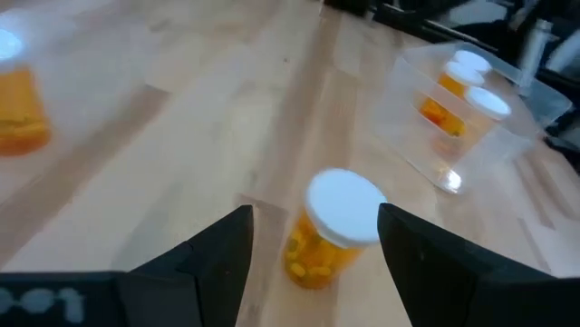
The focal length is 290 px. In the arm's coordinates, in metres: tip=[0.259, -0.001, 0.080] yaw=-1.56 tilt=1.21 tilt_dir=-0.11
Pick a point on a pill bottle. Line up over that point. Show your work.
Pill bottle: pixel (333, 232)
Spot straight below the gripper: (261, 315)
Error right in the picture ≈ 0.018 m
Error up in the picture ≈ 0.015 m
Picture right, in the arm's axes = (cos(yaw), sin(yaw)) = (cos(-1.56), sin(-1.56)) = (0.011, -1.000)
Picture up, in the arm's axes = (-sin(yaw), cos(yaw)) = (1.000, 0.011)
Move = error right × picture right + error up × picture up = 0.018 × (0.011, -1.000) + 0.015 × (1.000, 0.011) = (0.015, -0.018) m
Goal = tip + move = (0.259, -0.001) + (0.015, -0.018) = (0.274, -0.019) m
Length of the move = √(0.015² + (-0.018)²) = 0.023 m
Already lined up (within 0.02 m)? 0.023 ≥ 0.02, so no
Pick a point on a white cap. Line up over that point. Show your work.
White cap: pixel (345, 198)
Spot straight below the gripper: (261, 315)
Error right in the picture ≈ 0.025 m
Error up in the picture ≈ 0.036 m
Picture right, in the arm's axes = (cos(yaw), sin(yaw)) = (cos(-1.56), sin(-1.56)) = (0.011, -1.000)
Picture up, in the arm's axes = (-sin(yaw), cos(yaw)) = (1.000, 0.011)
Move = error right × picture right + error up × picture up = 0.025 × (0.011, -1.000) + 0.036 × (1.000, 0.011) = (0.036, -0.025) m
Goal = tip + move = (0.259, -0.001) + (0.036, -0.025) = (0.295, -0.026) m
Length of the move = √(0.036² + (-0.025)²) = 0.044 m
Already lined up (within 0.02 m)? 0.044 ≥ 0.02, so no
